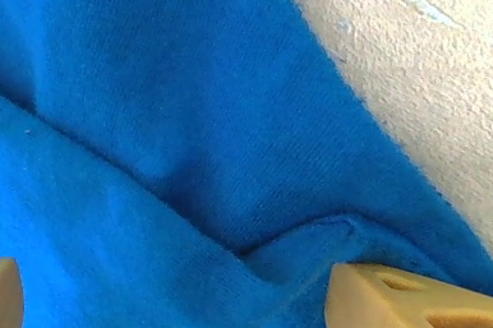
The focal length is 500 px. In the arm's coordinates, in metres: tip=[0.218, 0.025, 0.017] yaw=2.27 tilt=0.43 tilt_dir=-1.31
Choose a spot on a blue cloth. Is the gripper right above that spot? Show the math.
Blue cloth: at (42, 61)
Going straight down, the gripper lands at: (178, 281)
Error right in the image: about -0.029 m
Error up in the image: about 0.039 m
Image right, in the arm's axes = (cos(yaw), sin(yaw)) = (cos(2.27), sin(2.27)) = (-0.644, 0.765)
Image up, in the arm's axes = (-sin(yaw), cos(yaw)) = (-0.765, -0.644)
Move = error right * image right + error up * image up = -0.029 * (-0.644, 0.765) + 0.039 * (-0.765, -0.644) = (-0.011, -0.047) m
Goal = tip + move = (0.218, 0.025) + (-0.011, -0.047) = (0.207, -0.022) m
Distance to move = sqrt((-0.011)^2 + (-0.047)^2) = 0.048 m
Lined up (within 0.02 m)? 0.048 >= 0.02, so no
